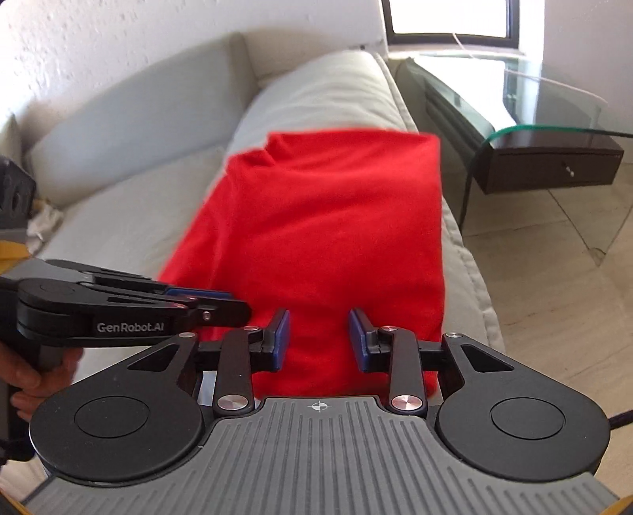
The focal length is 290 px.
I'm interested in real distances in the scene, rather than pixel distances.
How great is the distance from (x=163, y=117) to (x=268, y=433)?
0.749 m

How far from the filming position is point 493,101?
1.426 feet

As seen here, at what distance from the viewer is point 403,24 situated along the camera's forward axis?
67.7 centimetres

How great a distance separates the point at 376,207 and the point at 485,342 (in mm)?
125

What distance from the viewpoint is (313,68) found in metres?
0.519

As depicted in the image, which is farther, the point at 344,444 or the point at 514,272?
the point at 514,272

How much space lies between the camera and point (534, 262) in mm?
672

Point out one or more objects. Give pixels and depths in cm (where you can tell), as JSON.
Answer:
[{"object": "glass side table", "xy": [554, 118]}, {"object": "pale sofa arm cushion", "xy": [325, 87], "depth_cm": 42.2}, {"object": "folded red garment", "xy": [328, 221], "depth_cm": 21.5}]

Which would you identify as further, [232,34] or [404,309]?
[232,34]

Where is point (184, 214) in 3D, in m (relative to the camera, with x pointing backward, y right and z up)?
(-0.461, -0.238, 0.064)

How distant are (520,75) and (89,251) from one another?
107.7 centimetres

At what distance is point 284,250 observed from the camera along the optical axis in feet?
0.688

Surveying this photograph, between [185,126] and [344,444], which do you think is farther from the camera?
[185,126]

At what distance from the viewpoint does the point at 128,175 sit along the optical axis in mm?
643

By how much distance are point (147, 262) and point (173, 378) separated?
0.403m

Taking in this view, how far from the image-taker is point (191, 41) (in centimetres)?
57.9

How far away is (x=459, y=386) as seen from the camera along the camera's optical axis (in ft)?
0.217

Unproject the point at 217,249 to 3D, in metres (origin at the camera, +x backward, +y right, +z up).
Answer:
(-0.227, -0.086, 0.002)
